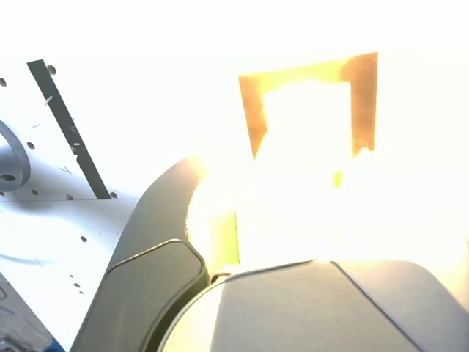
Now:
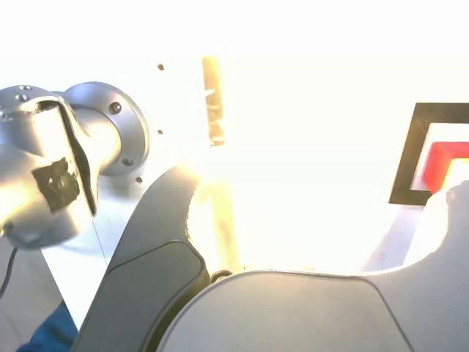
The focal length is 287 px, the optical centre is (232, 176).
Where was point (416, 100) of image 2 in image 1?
[238, 74]
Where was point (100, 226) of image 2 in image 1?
[26, 239]
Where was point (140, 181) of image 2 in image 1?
[36, 194]
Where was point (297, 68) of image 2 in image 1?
[111, 60]
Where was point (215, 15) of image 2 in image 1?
[21, 20]
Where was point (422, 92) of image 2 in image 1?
[239, 62]
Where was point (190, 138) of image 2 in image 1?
[55, 147]
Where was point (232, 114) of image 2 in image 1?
[78, 117]
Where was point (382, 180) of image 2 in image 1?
[242, 167]
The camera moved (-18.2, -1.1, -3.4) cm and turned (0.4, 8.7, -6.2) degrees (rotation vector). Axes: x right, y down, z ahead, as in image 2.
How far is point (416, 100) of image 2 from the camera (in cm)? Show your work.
In image 1: (238, 74)
Lens distortion: small
Corrected for the turn = (238, 74) rotated by (-0.4, -8.7, 6.2) degrees = (205, 75)
Parallax in x = 205 − 416 = -211 px
Pixels from centre = 205 − 232 = -27 px
Depth = (focal length × move right − pixels from centre × move ahead) / parallax = (287 × (-18.2) − (-27) × (-3.4)) / (-211) = (-5223.4 − 91.8) / (-211) = -5315.2 / (-211) = 25.2 cm
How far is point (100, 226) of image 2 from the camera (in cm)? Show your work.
In image 1: (26, 239)
Lens distortion: small
Corrected for the turn = (26, 239) rotated by (-0.4, -8.7, 6.2) degrees = (-56, 222)
Parallax in x = -56 − 100 = -156 px
Pixels from centre = -56 − 232 = -288 px
Depth = (focal length × move right − pixels from centre × move ahead) / parallax = (287 × (-18.2) − (-288) × (-3.4)) / (-156) = (-5223.4 − 979.2) / (-156) = -6202.6 / (-156) = 39.8 cm
